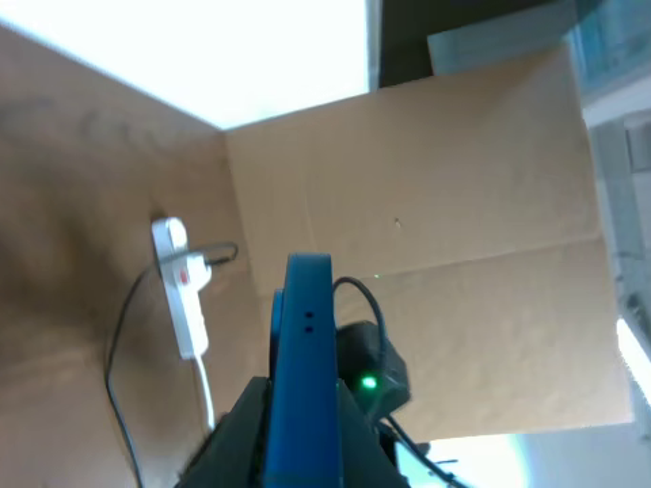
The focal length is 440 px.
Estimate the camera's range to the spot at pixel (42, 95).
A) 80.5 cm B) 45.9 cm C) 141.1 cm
B
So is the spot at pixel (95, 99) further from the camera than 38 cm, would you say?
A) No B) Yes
B
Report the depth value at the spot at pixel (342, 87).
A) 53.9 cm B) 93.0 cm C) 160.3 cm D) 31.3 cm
B
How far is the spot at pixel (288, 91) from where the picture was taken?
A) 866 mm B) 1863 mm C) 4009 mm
A
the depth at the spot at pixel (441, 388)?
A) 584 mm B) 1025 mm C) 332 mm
B
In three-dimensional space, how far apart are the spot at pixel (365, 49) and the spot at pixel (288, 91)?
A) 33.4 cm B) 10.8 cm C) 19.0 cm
C
